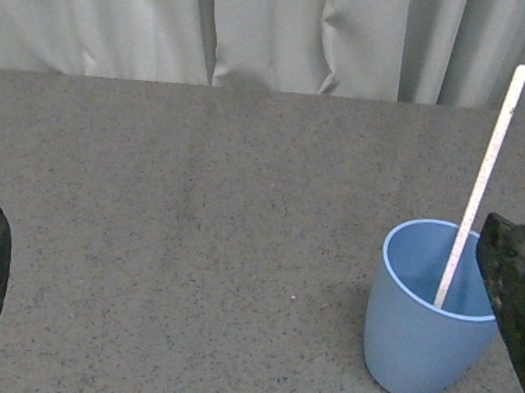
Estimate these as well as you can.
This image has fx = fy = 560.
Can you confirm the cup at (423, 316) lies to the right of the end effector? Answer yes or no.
Yes

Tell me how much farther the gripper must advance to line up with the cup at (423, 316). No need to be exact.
5 inches

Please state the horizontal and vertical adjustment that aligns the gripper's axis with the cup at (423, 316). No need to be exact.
5 inches right, 7 inches down

